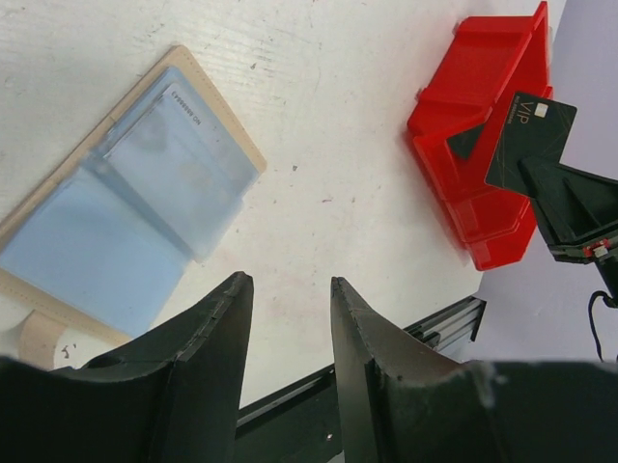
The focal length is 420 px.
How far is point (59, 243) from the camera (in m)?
0.217
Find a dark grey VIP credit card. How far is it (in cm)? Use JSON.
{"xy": [540, 116], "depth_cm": 36.3}
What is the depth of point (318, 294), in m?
0.414
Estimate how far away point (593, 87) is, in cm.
68.6
